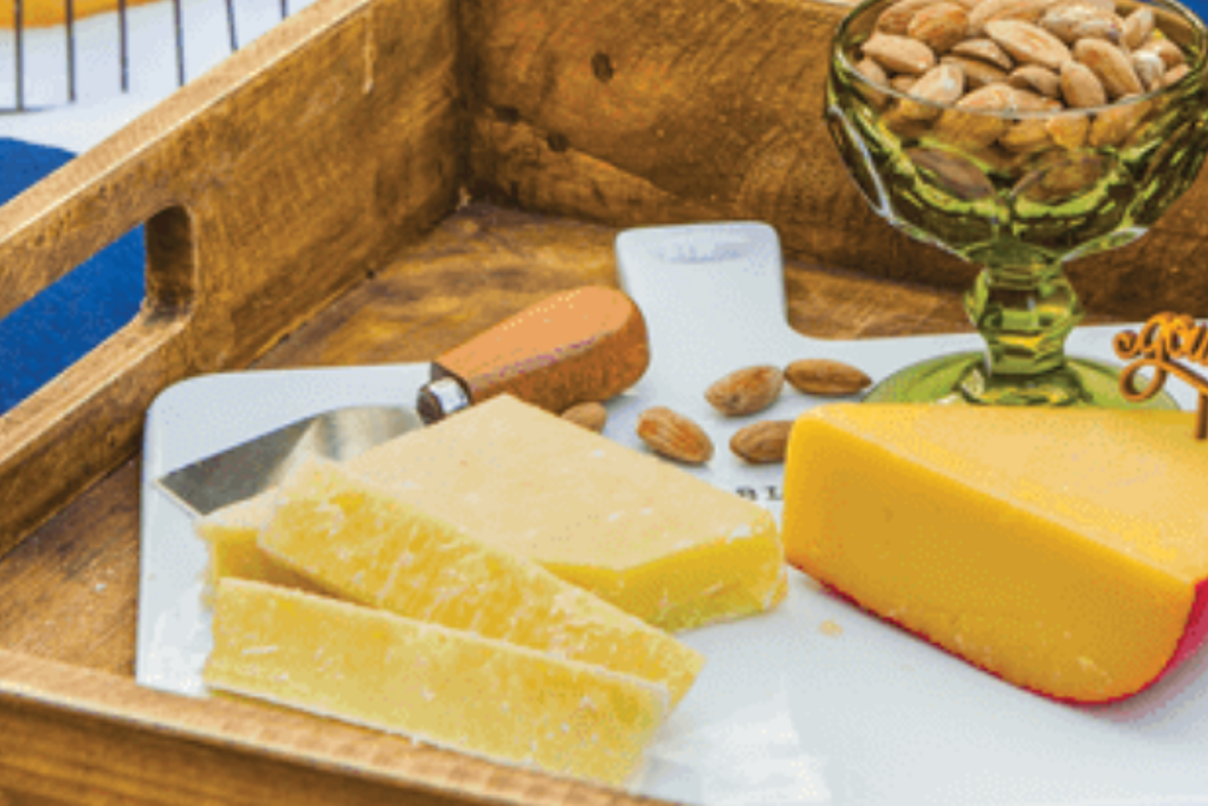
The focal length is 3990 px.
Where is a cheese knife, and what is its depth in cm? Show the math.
Position in the image: (461, 379)
Edges: (169, 497), (644, 322)
Size in the image = √((644 - 169)² + (497 - 322)²) = 506 px
Real size ≈ 11.0 cm
Depth = focal length · real size / size in the image = 3990 · 11.0 / 506 = 86.7 cm
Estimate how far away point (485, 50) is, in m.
0.994
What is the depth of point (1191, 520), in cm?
78.4
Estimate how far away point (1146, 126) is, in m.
0.835
